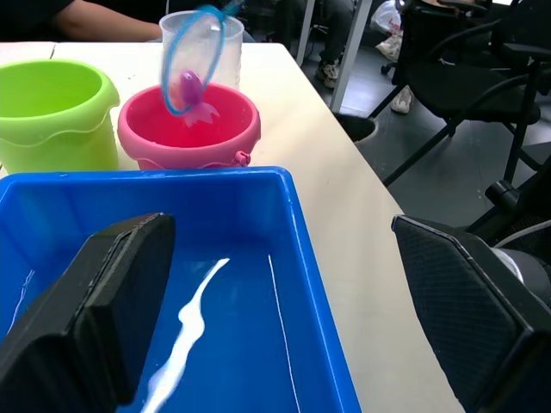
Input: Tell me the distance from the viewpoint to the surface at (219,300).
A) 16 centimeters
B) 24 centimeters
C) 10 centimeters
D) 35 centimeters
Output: B
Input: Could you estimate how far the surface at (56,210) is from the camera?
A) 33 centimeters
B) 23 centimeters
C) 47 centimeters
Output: B
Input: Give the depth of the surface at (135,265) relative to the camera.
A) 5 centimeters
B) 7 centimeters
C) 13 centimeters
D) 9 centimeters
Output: B
